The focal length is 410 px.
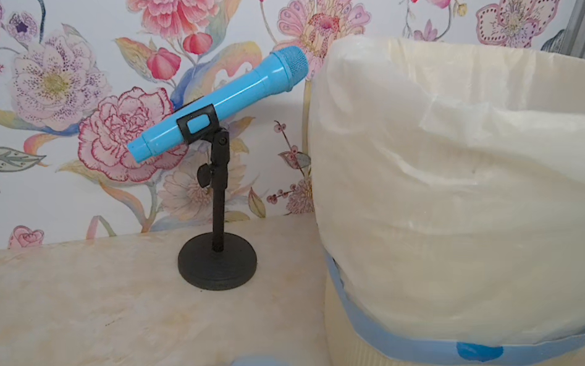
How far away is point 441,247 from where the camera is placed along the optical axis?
0.965 ft

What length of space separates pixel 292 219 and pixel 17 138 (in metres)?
0.427

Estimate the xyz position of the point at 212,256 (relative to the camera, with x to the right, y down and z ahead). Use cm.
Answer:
(-11.5, 9.7, 57.6)

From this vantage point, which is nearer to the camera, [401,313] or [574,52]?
[401,313]

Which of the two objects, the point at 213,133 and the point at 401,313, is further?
the point at 213,133

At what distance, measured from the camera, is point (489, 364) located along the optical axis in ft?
1.104

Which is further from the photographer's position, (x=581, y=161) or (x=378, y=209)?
(x=378, y=209)

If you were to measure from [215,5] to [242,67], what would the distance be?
85mm

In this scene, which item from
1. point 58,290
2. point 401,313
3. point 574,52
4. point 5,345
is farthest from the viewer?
point 574,52

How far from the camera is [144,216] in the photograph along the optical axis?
622mm

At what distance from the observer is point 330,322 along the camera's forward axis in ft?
1.491

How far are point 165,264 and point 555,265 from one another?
452 mm

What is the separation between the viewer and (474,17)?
0.709 meters

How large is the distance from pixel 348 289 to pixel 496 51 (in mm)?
295

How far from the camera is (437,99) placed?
0.253 m

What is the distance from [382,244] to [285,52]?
0.269 metres

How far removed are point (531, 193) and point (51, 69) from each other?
518mm

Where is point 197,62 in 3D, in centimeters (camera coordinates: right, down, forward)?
(-13.2, -15.5, 56.1)

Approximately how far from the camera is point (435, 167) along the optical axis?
26.9 centimetres

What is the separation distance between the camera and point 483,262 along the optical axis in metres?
0.294

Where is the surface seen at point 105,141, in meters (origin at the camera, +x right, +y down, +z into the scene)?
(-0.261, -0.053, 0.555)

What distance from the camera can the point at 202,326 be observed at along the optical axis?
0.485m

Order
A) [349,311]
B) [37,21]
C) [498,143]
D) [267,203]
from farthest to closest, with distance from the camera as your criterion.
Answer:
1. [267,203]
2. [37,21]
3. [349,311]
4. [498,143]
